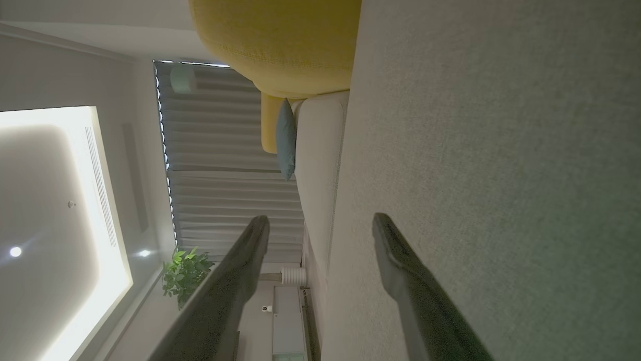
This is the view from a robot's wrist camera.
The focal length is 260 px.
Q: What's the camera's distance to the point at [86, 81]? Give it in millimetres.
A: Estimated at 2541 mm.
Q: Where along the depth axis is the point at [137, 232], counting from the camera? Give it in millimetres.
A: 3514 mm.
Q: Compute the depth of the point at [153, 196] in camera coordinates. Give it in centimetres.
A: About 380.8 cm from the camera.
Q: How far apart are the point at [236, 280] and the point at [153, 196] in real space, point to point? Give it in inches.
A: I'd say 177.0 in.
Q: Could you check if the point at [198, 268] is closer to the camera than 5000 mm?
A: yes
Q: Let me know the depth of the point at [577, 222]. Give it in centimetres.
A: Roughly 9.7 cm from the viewpoint.
